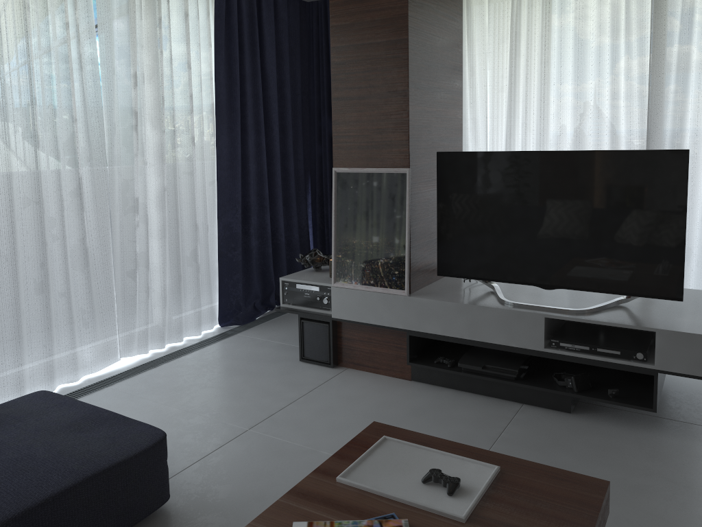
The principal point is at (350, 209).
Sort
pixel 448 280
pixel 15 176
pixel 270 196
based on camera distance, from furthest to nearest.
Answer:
pixel 270 196 > pixel 448 280 > pixel 15 176

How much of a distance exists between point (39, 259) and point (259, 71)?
217 cm

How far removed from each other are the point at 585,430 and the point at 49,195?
119 inches

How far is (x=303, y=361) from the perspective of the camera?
12.3ft

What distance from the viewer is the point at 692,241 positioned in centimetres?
395

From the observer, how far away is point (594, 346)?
112 inches

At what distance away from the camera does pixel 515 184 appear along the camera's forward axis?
3.16 metres

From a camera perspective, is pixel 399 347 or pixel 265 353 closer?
pixel 399 347

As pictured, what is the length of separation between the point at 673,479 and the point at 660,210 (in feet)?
3.79

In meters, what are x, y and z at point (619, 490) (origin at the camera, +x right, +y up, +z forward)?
(1.03, -1.08, 2.33)

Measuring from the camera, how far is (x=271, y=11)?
4.80 metres

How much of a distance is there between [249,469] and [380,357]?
118 cm

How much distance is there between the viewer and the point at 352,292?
11.5 feet

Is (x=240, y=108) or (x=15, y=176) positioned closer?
(x=15, y=176)

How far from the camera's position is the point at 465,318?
10.4ft

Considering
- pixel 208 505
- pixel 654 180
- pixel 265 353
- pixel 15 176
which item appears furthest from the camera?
pixel 265 353

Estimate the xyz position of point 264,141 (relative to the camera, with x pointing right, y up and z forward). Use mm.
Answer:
(-677, 537, 4762)

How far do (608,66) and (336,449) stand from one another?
309cm

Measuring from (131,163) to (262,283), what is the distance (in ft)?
5.27

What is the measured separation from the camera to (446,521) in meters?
1.61

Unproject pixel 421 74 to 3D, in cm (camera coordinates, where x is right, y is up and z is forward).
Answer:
(40, 75, 339)

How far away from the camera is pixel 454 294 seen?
3364 millimetres

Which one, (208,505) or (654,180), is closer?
(208,505)
